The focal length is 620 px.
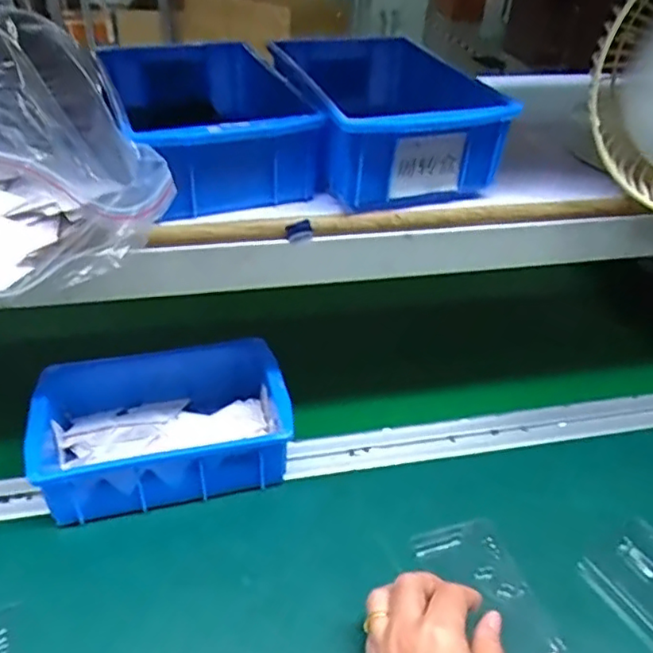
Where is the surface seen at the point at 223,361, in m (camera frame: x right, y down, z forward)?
(-0.098, 0.033, 0.591)

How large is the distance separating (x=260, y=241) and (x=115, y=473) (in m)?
0.208

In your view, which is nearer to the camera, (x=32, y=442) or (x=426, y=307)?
(x=32, y=442)

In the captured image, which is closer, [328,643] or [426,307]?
[328,643]

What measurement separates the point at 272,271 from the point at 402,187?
4.34 inches

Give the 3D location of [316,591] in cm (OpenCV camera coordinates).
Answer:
(-0.7, 19.8, 46.5)

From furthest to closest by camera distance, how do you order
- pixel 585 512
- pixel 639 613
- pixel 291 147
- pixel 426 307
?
pixel 426 307 → pixel 585 512 → pixel 639 613 → pixel 291 147

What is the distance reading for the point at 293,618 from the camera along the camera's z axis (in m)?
0.448

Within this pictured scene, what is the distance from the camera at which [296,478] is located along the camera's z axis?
53.6 cm

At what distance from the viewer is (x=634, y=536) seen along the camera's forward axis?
48.9 centimetres

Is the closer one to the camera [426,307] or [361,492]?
[361,492]

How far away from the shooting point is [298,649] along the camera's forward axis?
43.0 centimetres

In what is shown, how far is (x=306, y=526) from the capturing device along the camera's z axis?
0.502 m

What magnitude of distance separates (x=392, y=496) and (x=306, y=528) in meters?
0.077

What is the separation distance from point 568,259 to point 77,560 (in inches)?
17.33

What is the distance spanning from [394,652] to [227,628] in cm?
13.3

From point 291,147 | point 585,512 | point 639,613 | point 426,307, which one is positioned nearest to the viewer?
point 291,147

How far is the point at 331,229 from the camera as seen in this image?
443 mm

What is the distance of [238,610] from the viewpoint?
44.6 centimetres

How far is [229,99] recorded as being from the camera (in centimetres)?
55.1

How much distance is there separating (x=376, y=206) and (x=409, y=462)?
23.8 centimetres

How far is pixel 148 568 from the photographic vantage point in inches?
18.24

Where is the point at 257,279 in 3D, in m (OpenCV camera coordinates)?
(-0.051, -0.035, 0.457)
